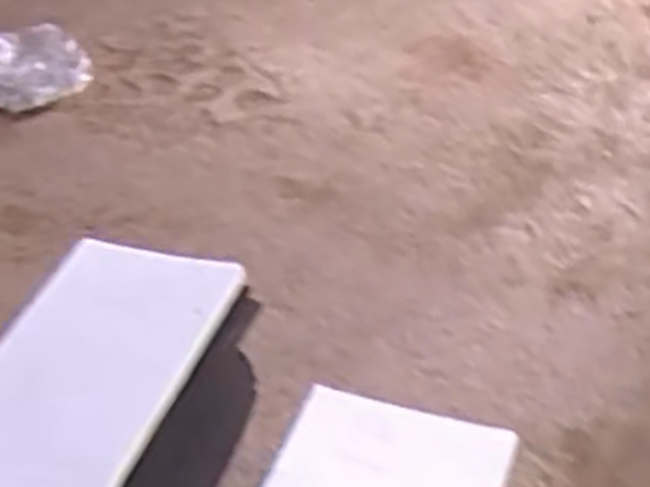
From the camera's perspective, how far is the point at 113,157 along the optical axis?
1.236 meters

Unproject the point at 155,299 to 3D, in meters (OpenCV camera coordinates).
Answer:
(-0.115, 0.038, 0.757)

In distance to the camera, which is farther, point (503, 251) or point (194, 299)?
point (503, 251)

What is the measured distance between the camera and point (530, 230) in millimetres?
1141

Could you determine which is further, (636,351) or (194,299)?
(636,351)

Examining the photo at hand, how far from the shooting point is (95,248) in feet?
2.679

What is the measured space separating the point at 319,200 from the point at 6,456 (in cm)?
57.0

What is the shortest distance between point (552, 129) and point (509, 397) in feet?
1.488

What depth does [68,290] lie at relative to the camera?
0.764 metres

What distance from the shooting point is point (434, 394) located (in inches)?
36.47

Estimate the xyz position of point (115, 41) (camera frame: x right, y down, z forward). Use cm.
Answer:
(-26.8, -25.8, 144.0)

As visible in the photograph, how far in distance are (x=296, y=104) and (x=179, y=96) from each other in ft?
0.460

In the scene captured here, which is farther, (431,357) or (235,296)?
(431,357)

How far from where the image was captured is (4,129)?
1.278 meters

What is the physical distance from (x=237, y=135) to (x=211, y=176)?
0.088m

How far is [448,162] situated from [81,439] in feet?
2.165

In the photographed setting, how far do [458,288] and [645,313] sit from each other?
17.3cm

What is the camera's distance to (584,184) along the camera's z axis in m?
1.214

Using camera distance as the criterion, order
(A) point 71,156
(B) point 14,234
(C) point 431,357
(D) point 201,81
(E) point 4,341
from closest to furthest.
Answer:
(E) point 4,341
(C) point 431,357
(B) point 14,234
(A) point 71,156
(D) point 201,81

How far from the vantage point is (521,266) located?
108.8 cm

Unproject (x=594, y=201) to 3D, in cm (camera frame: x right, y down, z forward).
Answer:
(28.7, -4.4, 119.0)

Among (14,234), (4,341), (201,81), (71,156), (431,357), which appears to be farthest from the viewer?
(201,81)

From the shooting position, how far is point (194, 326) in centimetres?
73.9
